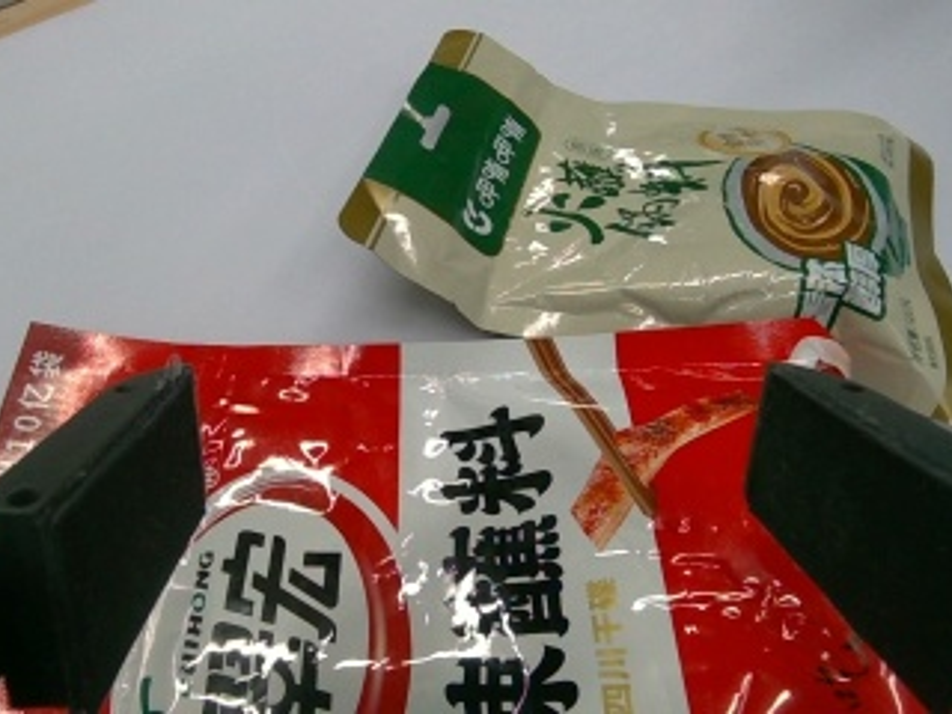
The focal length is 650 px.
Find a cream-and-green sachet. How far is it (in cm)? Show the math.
Location: (590, 215)
Endpoints: (373, 159), (947, 280)
Span in the image = √((947 − 373)² + (280 − 159)²) = 587 px
Actual span ≈ 17.3 cm
Distance from the camera = focal length × actual span / span in the image = 650 × 17.3 / 587 = 19.2 cm
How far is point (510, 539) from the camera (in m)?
0.149
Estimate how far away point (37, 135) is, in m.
0.280
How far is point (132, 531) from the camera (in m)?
0.076
